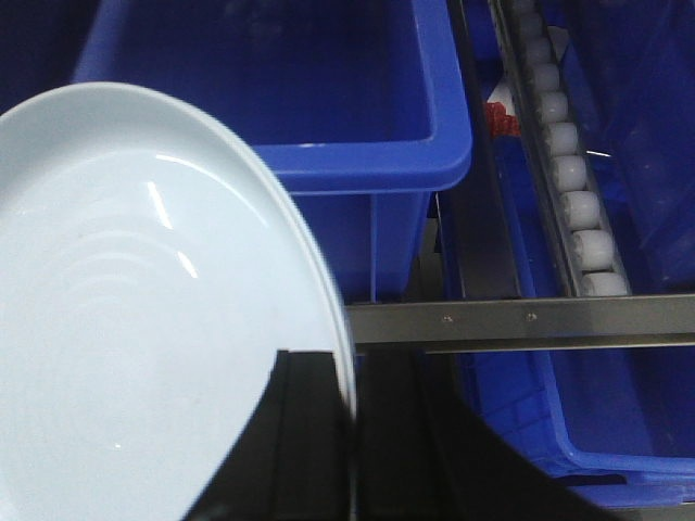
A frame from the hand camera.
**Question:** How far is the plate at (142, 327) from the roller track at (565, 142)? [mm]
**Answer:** 411 mm

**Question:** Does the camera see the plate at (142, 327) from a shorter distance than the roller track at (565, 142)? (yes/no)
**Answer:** Yes

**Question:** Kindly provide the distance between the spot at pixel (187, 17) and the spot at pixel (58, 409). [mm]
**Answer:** 490 mm

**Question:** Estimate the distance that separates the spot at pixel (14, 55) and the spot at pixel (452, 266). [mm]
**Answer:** 387 mm

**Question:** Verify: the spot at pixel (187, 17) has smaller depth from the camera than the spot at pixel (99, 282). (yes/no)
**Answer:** No

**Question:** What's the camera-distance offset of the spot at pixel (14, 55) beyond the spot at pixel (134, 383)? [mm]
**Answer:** 290 mm

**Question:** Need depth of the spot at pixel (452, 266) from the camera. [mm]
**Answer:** 387 mm

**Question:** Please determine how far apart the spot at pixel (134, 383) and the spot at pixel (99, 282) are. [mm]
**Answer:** 30 mm

